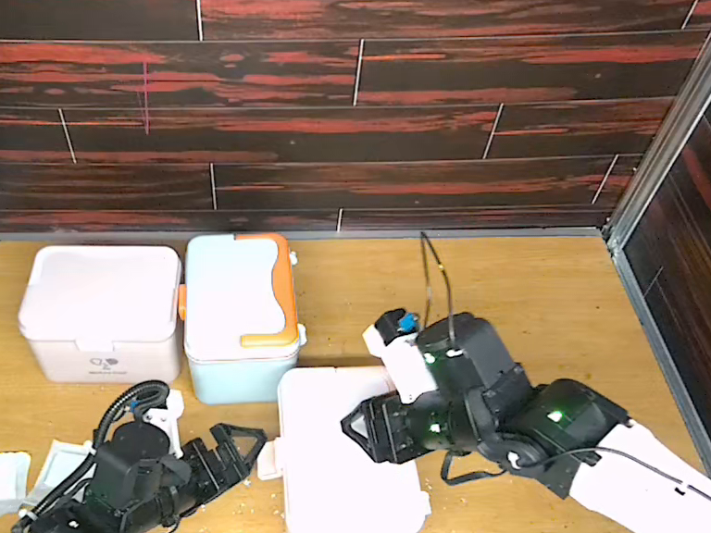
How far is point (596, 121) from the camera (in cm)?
107.2
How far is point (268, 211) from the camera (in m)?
1.218
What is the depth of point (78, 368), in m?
0.999
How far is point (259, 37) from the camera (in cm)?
94.2
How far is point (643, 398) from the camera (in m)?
1.023
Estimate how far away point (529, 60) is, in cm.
97.5
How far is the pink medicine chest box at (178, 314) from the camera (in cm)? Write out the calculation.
Physical span ≈ 19.1 cm
Opposite edges: (176, 378), (180, 250)
Span in the image = √((180 - 176)² + (378 - 250)²) = 128 px
Focal length ≈ 680 px
Distance = focal length × physical span / span in the image = 680 × 19.1 / 128 = 101.5 cm
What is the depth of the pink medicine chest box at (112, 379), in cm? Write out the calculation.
Physical span ≈ 19.1 cm
Opposite edges: (47, 380), (176, 378)
Span in the image = √((176 - 47)² + (380 - 378)²) = 129 px
Distance = focal length × physical span / span in the image = 680 × 19.1 / 129 = 100.7 cm
